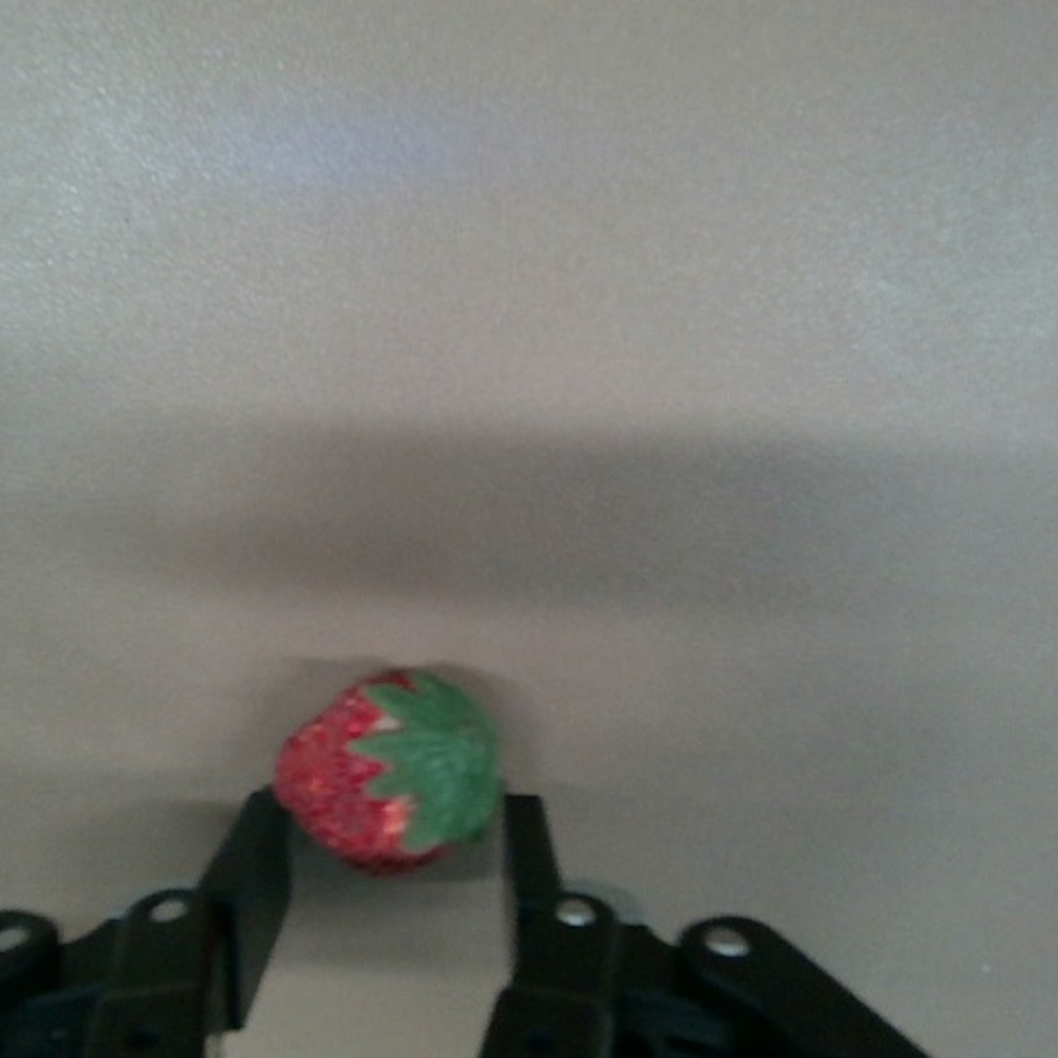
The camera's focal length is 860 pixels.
width check, the small red strawberry at pixel (386,776) vs 5.1cm: is it wider
(yes/no)
no
what is distance of the small red strawberry at pixel (386,776) to the camera
I need it in centimetres. No need to be exact.
13cm
